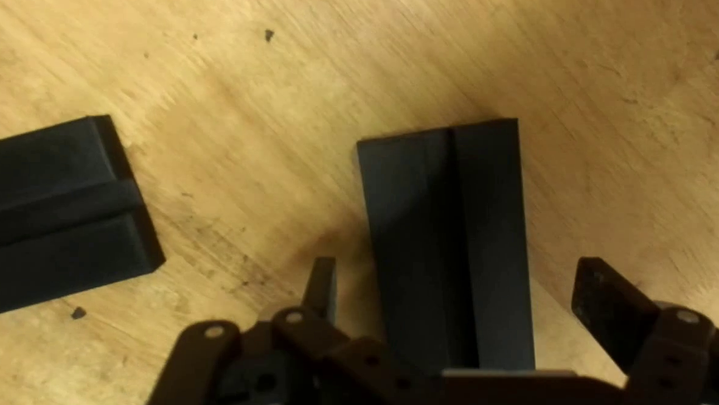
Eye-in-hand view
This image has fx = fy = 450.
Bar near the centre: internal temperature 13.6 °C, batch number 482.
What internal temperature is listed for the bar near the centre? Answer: 13.6 °C
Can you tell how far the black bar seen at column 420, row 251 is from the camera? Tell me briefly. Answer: Estimated at 17.9 cm.
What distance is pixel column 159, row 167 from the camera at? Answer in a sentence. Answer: Pixel column 159, row 167 sits about 18.5 cm away.
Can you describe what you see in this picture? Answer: Two black, grooved rectangular bars lie on a scuffed wooden surface, one partly out of view at the left and the other near the centre, with dark gripper fingers along the bottom edge.
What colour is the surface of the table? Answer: The surface is a light yellowish-brown wood colour.
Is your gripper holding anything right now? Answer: No, my gripper is open, with a black grooved bar lying between its fingers, and it doesn't appear to be holding anything.
